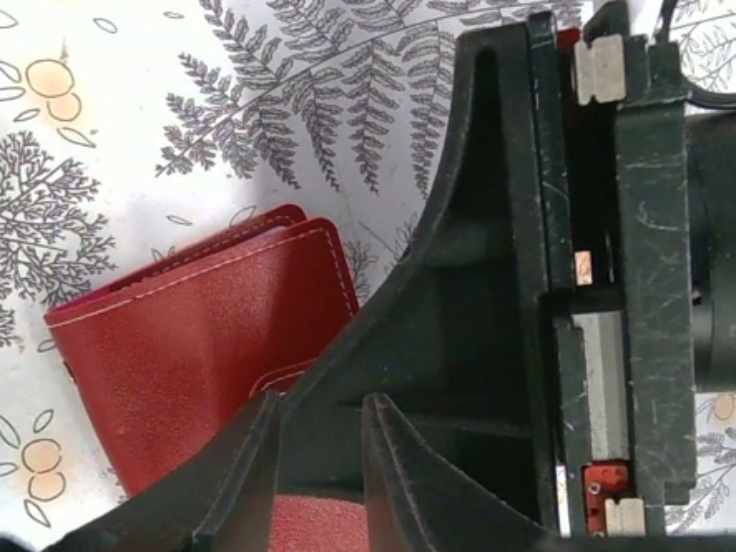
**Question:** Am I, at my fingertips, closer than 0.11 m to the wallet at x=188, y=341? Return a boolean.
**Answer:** true

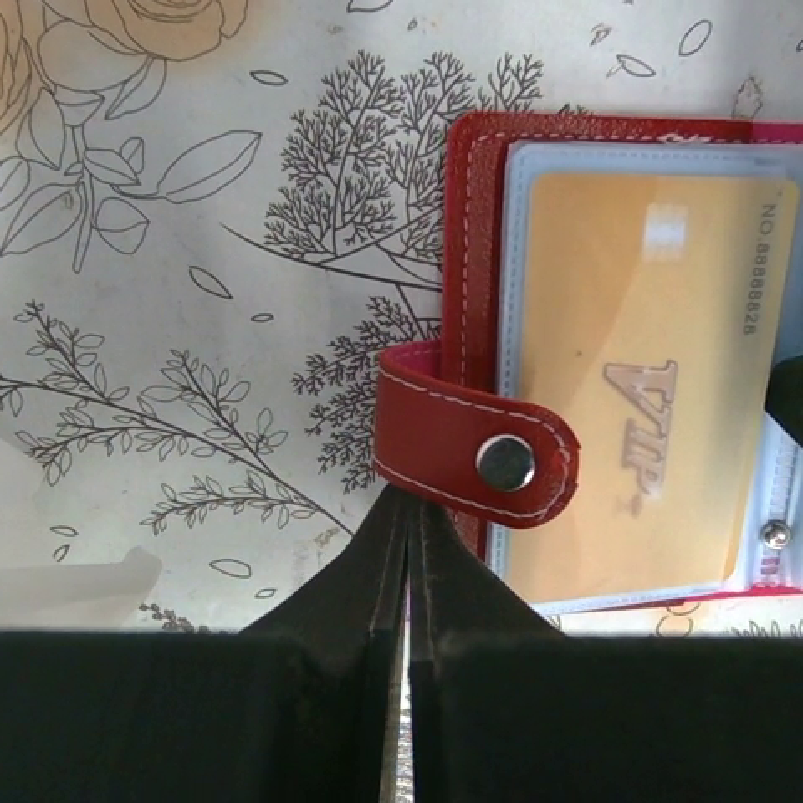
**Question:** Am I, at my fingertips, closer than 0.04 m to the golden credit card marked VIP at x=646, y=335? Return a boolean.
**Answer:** false

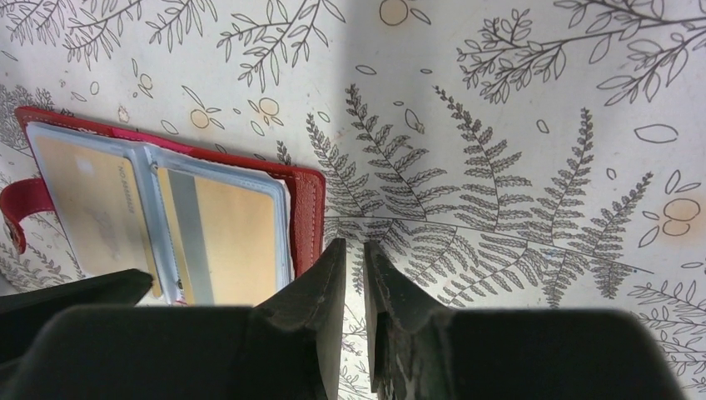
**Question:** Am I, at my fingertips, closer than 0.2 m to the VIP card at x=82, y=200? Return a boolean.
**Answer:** true

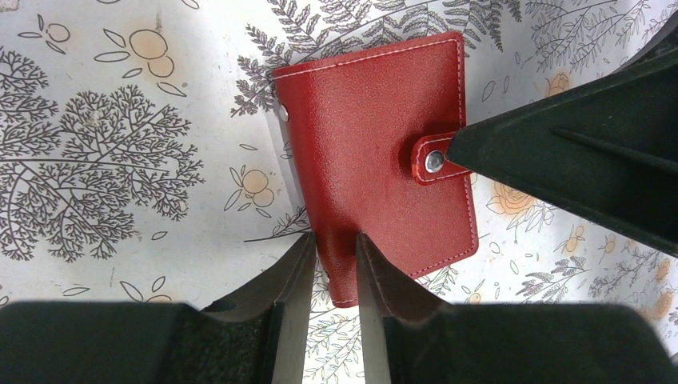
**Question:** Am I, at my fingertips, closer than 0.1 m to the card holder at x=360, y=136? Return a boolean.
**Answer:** true

